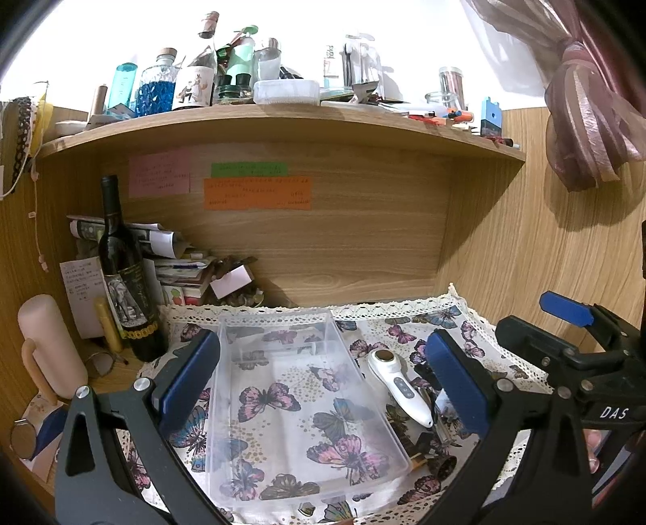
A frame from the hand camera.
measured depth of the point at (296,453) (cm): 20.5
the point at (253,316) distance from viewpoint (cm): 32.9
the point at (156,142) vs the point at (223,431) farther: point at (156,142)
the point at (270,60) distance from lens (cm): 27.2
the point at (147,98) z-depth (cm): 19.3
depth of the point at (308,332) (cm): 36.3
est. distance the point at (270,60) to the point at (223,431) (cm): 49.2
